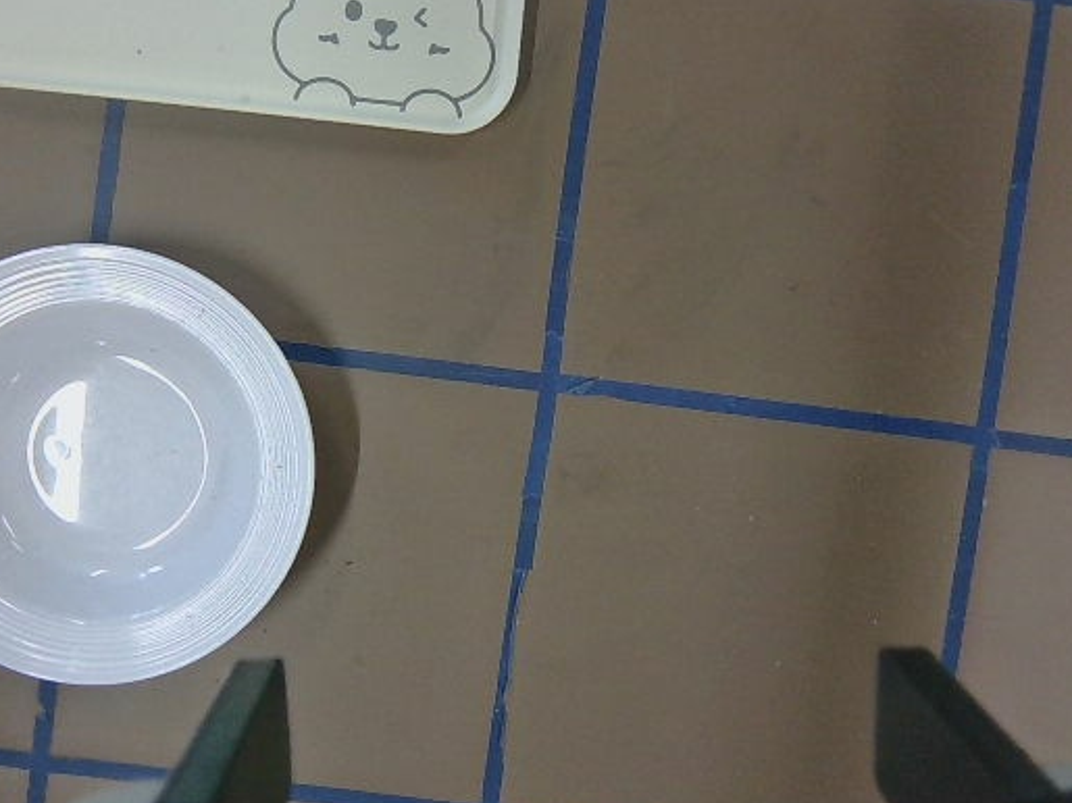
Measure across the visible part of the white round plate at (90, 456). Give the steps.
True size ≈ 22.0 cm
Edges: (91, 246), (91, 683)
Size in the image = 683 − 246 = 437 px
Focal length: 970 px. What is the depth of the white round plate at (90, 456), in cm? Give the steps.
Distance = focal length × true size / size in the image = 970 × 22.0 / 437 = 48.8 cm
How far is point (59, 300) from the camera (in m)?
0.482
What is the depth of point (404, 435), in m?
0.513
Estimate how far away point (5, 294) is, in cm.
47.9
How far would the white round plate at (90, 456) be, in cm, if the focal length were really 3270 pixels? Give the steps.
Distance = focal length × true size / size in the image = 3270 × 22.0 / 437 = 164.6 cm
